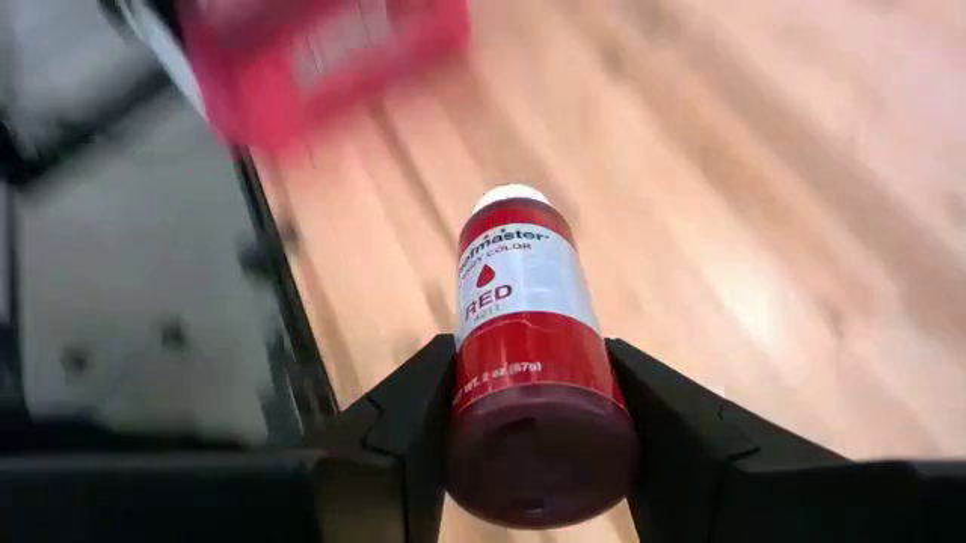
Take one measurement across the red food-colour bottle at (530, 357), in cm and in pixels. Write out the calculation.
True size ≈ 2.8 cm
Endpoints: (456, 353), (610, 362)
Size in pixels = √((610 - 456)² + (362 - 353)²) = 154 px
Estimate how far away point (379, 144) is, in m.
0.463
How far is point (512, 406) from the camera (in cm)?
7.5
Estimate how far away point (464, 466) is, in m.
0.079
